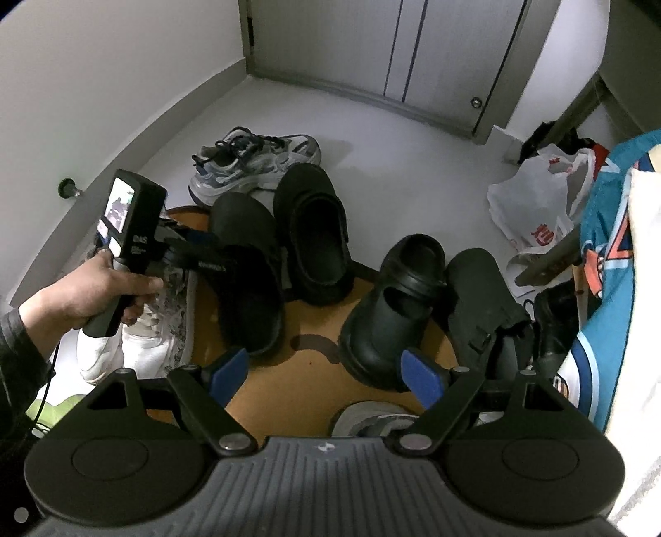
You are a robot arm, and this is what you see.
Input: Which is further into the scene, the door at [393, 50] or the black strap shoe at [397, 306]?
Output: door
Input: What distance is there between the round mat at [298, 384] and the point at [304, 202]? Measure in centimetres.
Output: 25.5
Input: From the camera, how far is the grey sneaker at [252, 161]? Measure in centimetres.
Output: 48.0
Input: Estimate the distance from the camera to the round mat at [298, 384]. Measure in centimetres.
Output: 40.6
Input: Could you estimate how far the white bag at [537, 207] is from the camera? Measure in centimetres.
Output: 43.6
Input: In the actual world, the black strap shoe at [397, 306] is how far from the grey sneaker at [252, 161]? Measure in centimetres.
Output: 33.0
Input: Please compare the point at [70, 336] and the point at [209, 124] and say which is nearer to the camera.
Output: point at [70, 336]
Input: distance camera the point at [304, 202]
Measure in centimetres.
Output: 42.5
